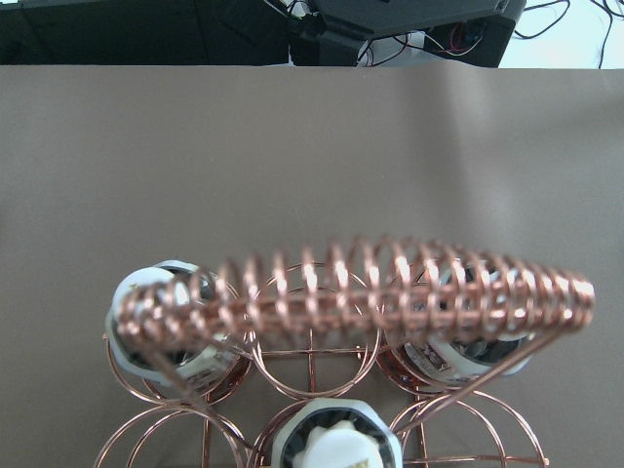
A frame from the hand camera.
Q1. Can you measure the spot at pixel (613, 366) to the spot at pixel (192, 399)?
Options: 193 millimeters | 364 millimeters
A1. 364 millimeters

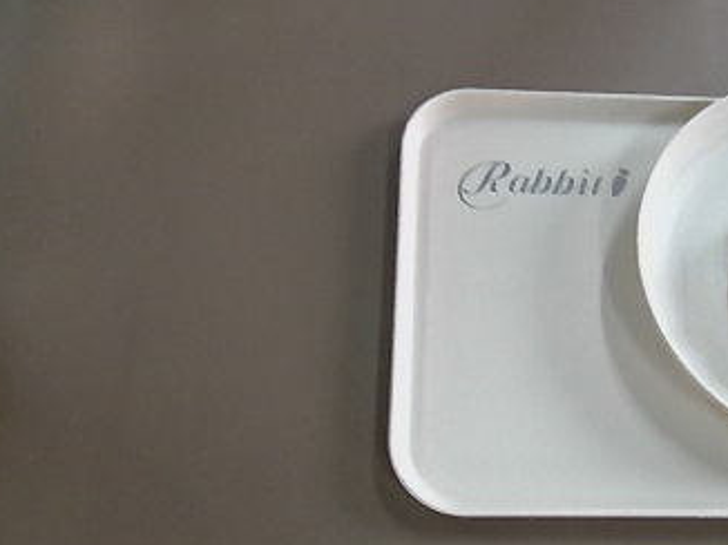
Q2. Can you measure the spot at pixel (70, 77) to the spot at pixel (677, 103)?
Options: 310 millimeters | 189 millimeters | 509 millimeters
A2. 310 millimeters

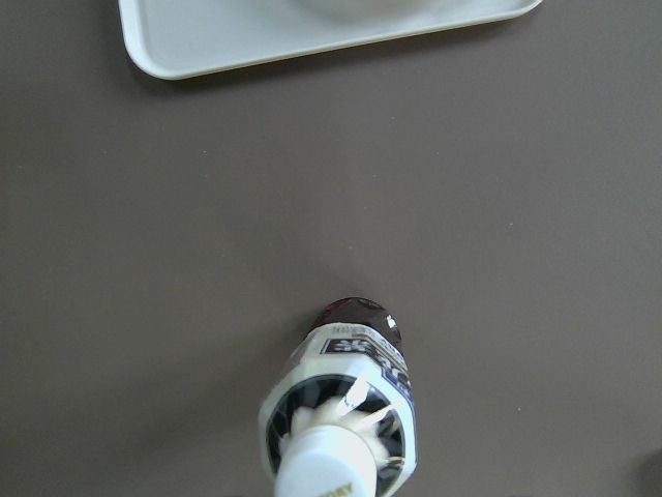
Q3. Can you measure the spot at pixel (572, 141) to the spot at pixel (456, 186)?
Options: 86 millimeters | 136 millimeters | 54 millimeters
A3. 86 millimeters

